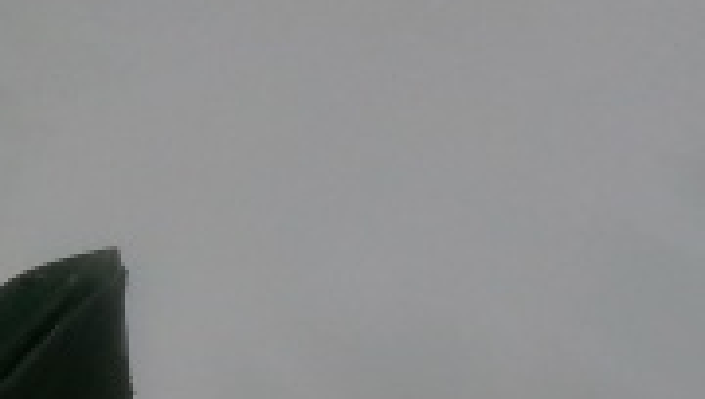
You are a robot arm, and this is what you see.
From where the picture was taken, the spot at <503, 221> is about 26.3cm away.
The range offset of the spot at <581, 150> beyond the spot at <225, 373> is 4.8cm.
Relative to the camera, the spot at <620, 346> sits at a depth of 22.3cm.
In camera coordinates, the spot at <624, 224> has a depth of 25.5cm.
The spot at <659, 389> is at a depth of 21.1cm.
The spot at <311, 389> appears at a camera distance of 22.7cm.
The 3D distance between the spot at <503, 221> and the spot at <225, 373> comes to 9.6cm.
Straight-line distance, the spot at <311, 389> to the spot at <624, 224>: 10.7cm.
